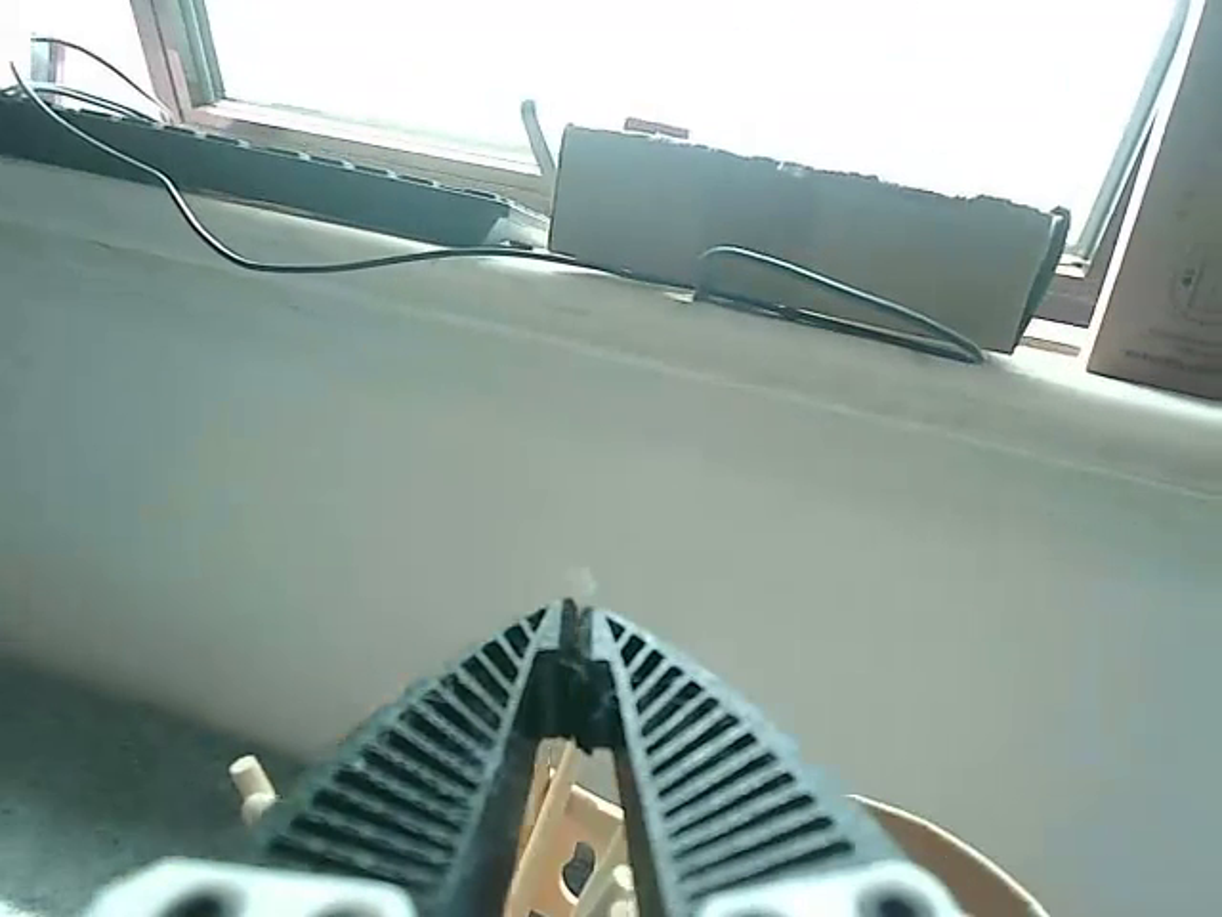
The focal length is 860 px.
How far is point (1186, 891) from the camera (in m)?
0.355
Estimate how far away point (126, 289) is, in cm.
41.6
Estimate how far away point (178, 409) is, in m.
0.426
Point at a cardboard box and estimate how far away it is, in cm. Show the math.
Location: (642, 205)
Edges: (556, 184), (1046, 284)
Size in the image = sqrt((1046 - 556)^2 + (284 - 184)^2) = 500 px
Physical size ≈ 18.3 cm
Depth = focal length * physical size / size in the image = 860 * 18.3 / 500 = 31.5 cm
